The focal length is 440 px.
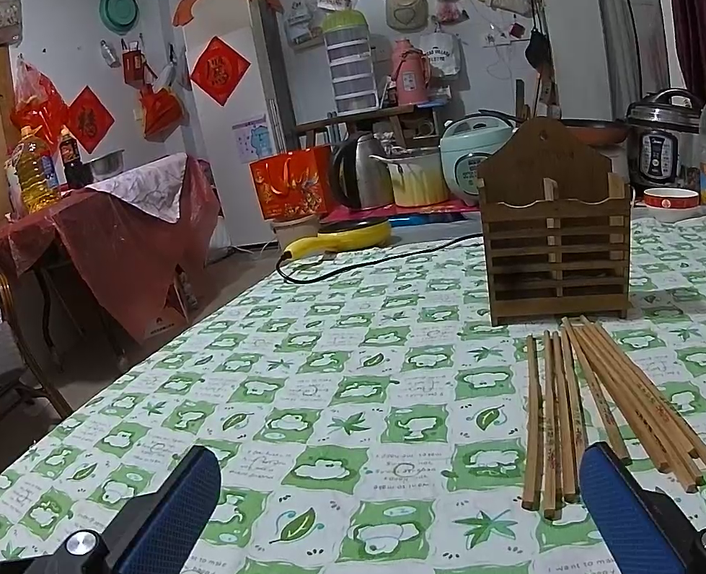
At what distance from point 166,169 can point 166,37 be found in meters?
1.67

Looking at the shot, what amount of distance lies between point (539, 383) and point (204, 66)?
2.79 m

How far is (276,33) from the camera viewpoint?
2477 mm

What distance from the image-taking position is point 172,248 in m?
1.85

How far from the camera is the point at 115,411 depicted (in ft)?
1.18

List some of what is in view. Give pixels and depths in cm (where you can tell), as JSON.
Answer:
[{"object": "black cable", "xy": [371, 263]}, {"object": "green-and-white tablecloth", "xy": [371, 410], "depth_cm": 30.8}, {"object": "brown slatted wooden utensil holder", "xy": [556, 240], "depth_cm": 37.7}]

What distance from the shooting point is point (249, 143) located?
8.465 feet

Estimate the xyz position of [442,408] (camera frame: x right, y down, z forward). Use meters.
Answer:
(0.062, 0.084, 0.295)

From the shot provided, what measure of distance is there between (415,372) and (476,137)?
2.722ft

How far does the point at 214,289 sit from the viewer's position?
2367mm

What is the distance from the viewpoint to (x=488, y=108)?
7.888ft

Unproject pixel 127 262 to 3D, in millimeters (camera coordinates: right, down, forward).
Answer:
(-889, -111, 1581)

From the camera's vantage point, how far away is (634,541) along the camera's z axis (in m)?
0.07

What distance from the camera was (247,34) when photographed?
2.27 meters

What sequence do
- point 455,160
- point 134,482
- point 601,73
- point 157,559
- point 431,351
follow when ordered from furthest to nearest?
point 601,73 → point 455,160 → point 431,351 → point 134,482 → point 157,559

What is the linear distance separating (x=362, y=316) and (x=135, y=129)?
290.4cm

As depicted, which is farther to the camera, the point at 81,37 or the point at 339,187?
the point at 81,37

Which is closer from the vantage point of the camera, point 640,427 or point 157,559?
point 157,559
